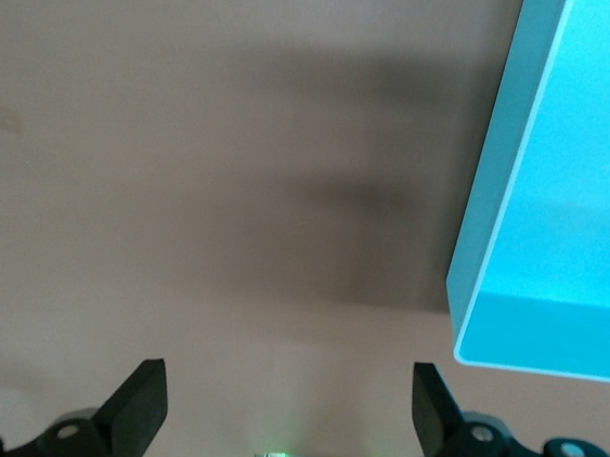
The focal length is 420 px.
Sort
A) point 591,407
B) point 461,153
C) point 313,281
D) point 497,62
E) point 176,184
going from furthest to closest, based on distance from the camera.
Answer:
point 591,407
point 313,281
point 176,184
point 461,153
point 497,62

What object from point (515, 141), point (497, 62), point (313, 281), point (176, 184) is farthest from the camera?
point (313, 281)

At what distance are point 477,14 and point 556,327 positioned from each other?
30.2 cm

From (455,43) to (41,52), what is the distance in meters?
0.364

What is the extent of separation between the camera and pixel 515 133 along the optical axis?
0.946ft

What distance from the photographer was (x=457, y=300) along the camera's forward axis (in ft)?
1.246

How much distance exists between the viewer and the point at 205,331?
20.43 inches

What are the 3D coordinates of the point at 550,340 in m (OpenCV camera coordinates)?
(0.233, 0.106, 0.388)

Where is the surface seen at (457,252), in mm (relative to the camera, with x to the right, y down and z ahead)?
(151, 24, 408)

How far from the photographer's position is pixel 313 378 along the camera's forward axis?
1.760 ft

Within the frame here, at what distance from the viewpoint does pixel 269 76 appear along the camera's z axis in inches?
14.41

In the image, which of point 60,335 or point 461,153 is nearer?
point 461,153

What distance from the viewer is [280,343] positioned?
0.515m

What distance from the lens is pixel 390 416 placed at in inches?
21.86

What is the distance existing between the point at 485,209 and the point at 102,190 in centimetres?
37.3

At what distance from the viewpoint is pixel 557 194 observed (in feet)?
1.258

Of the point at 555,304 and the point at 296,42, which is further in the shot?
the point at 555,304

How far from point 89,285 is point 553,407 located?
59.0 cm

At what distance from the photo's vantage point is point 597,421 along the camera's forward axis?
0.519 meters

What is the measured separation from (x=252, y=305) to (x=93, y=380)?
27.6 centimetres

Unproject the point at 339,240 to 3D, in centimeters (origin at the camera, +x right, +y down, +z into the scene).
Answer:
(3.6, 1.3, 43.6)

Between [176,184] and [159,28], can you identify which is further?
[176,184]

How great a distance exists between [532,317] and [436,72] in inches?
10.29
